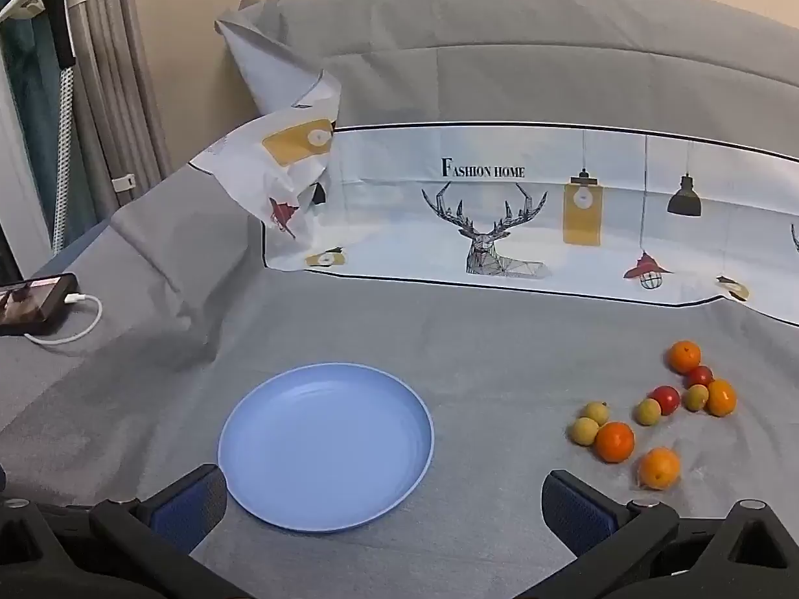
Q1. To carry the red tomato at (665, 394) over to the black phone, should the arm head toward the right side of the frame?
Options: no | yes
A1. no

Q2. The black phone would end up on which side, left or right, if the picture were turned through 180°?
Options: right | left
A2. right

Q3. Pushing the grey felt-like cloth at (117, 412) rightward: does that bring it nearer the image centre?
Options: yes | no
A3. yes

